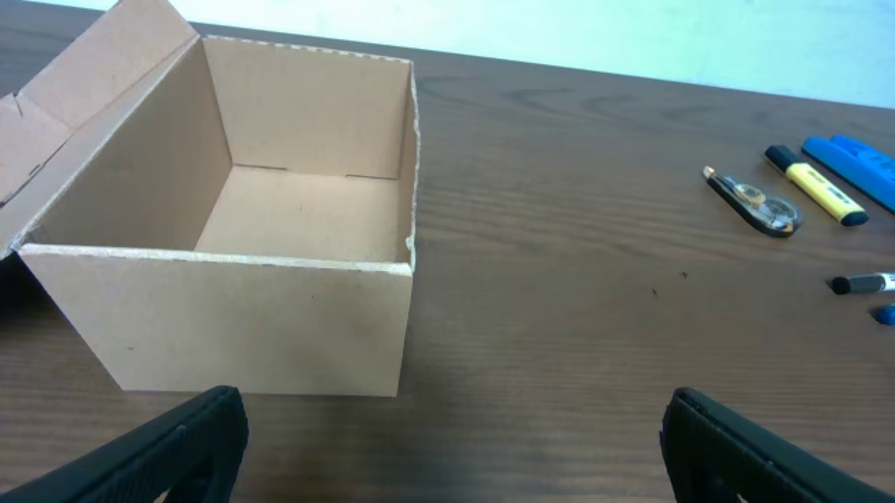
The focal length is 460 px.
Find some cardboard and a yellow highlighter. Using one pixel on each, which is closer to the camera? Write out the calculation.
Cardboard: pixel (206, 225), depth ≈ 30.5 cm
Yellow highlighter: pixel (800, 173), depth ≈ 46.3 cm
Depths: 30.5 < 46.3
Closer to the camera: cardboard
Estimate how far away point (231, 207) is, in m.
0.322
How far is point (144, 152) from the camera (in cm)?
22.6
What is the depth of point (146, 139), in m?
0.226
